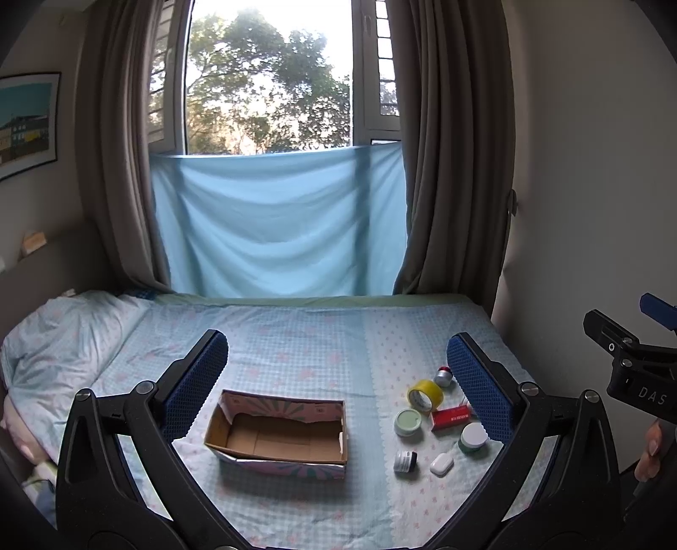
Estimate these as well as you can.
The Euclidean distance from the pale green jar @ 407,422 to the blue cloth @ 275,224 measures 39 in.
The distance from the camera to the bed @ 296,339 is 34 in.
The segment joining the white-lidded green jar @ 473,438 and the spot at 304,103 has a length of 53 in.
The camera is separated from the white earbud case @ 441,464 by 17 in.
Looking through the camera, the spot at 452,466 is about 17 in away.
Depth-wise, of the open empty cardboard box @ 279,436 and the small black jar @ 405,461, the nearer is the small black jar.
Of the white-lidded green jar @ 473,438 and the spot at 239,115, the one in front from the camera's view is the white-lidded green jar @ 473,438.
